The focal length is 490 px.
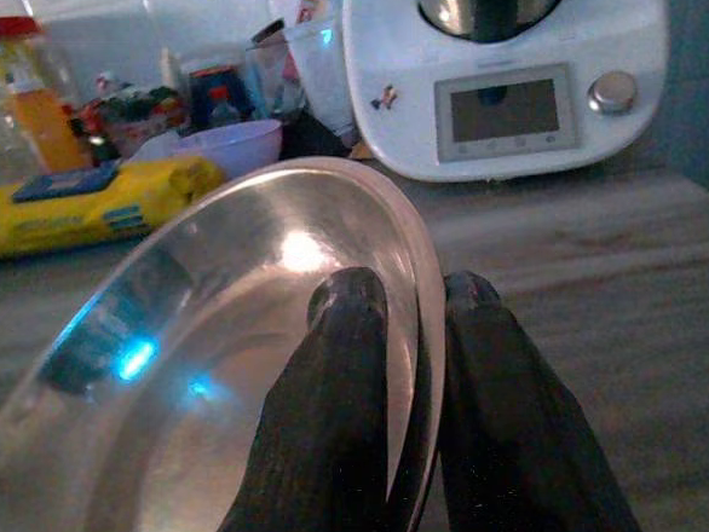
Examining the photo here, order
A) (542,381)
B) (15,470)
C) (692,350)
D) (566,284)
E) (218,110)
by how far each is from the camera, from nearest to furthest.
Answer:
(542,381), (15,470), (692,350), (566,284), (218,110)

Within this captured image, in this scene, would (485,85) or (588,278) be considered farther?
(485,85)

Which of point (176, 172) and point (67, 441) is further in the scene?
point (176, 172)

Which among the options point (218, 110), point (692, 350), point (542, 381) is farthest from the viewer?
point (218, 110)

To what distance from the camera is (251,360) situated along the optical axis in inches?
6.83

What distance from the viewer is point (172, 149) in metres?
0.620

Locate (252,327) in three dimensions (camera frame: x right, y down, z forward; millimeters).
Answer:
(-38, 22, 181)

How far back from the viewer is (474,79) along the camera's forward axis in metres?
0.427

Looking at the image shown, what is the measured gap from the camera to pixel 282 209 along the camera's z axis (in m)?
0.173

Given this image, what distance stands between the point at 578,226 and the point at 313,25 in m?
0.419

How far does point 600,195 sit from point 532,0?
17.9 centimetres

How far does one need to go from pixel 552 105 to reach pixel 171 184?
13.19 inches

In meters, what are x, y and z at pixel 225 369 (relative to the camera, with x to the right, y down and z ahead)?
(-0.047, 0.037, 0.178)

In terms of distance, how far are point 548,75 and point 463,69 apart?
7.2 centimetres

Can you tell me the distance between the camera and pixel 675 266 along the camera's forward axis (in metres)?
0.283

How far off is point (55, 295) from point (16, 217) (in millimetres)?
115

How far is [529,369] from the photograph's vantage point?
0.068 m

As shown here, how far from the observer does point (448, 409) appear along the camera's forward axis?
74 mm

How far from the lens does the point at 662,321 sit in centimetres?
24.1

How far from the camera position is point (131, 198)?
439mm

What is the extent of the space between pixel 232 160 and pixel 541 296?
15.30 inches

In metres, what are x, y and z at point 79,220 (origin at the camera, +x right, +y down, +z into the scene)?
(-0.247, -0.041, 0.441)

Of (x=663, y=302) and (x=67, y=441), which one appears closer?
(x=67, y=441)
